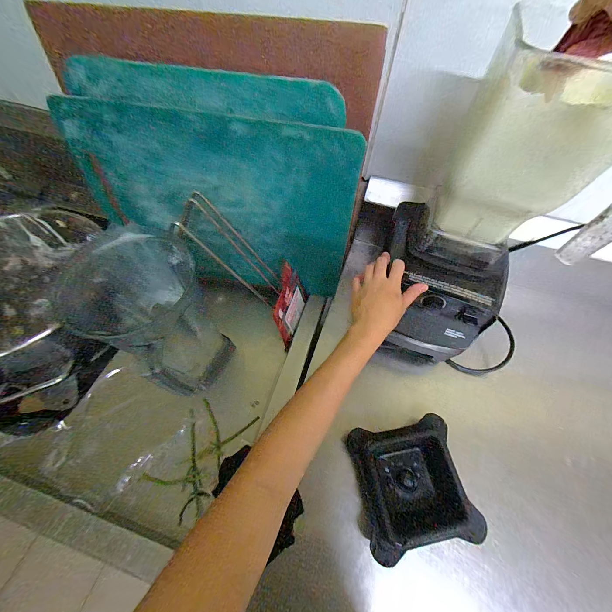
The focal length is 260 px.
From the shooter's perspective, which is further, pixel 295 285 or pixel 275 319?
pixel 295 285

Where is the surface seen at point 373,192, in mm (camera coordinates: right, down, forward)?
(138, -232, 532)

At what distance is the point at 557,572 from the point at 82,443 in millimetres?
711

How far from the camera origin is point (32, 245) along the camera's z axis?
0.225m

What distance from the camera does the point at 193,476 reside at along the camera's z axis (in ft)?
1.374

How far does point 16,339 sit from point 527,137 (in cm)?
72.6

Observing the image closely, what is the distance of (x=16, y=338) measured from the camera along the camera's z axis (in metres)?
0.427

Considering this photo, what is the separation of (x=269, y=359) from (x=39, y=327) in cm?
41.4

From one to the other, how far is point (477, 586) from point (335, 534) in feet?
0.636

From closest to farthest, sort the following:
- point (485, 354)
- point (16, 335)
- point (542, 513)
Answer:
1. point (542, 513)
2. point (16, 335)
3. point (485, 354)

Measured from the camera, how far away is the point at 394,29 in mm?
355

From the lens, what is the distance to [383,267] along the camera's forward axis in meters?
0.359

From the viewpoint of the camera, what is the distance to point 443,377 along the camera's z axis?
0.486m

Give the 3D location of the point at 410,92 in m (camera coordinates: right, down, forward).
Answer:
(0.163, -0.332, 0.405)

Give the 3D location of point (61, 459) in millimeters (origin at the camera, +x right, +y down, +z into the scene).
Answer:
(-377, 236, 402)

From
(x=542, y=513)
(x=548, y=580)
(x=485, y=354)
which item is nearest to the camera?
(x=548, y=580)

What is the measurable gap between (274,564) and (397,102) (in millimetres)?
700

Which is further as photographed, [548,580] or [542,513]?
[542,513]

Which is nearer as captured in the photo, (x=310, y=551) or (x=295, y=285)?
(x=310, y=551)

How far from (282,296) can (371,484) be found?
1.027ft

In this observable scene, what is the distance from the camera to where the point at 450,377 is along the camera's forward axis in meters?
0.484

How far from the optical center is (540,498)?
39.2 centimetres

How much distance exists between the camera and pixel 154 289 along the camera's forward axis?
432mm
